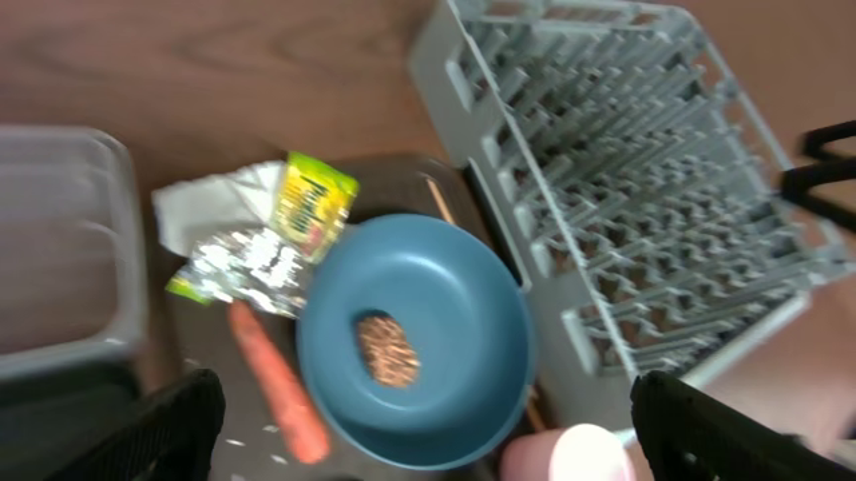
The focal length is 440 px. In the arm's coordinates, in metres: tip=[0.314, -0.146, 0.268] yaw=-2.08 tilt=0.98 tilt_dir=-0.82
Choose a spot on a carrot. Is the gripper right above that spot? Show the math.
Carrot: at (298, 421)
Going straight down, the gripper lands at: (274, 434)
Gap right in the image ~ 0.013 m
Gap up in the image ~ 0.008 m
Image right, in the arm's axes = (cos(yaw), sin(yaw)) = (cos(-2.08), sin(-2.08)) = (-0.487, -0.873)
Image up, in the arm's axes = (-sin(yaw), cos(yaw)) = (0.873, -0.487)
Move = gap right * image right + gap up * image up = 0.013 * (-0.487, -0.873) + 0.008 * (0.873, -0.487) = (0.001, -0.015) m
Goal = tip + move = (0.314, -0.146) + (0.001, -0.015) = (0.315, -0.161) m
Length of the move = sqrt(0.001**2 + (-0.015)**2) = 0.015 m
Lined up (within 0.02 m)? 0.015 < 0.02, so yes
